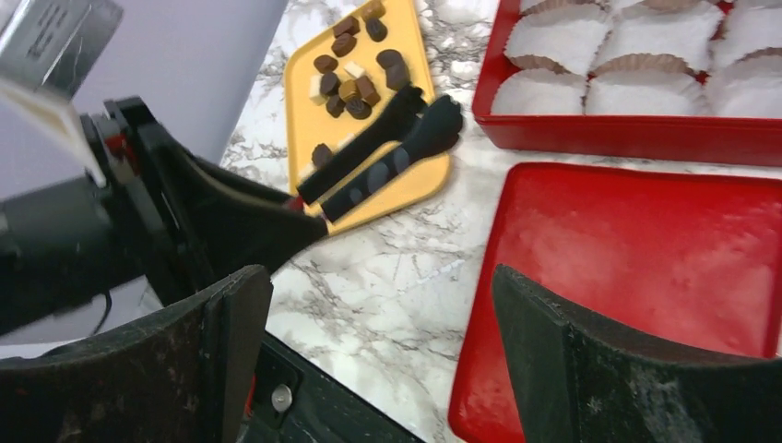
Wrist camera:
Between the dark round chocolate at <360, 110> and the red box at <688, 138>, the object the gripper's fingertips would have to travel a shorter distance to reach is the red box.
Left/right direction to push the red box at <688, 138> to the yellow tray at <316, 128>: left.
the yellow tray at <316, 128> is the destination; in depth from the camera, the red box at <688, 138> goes farther
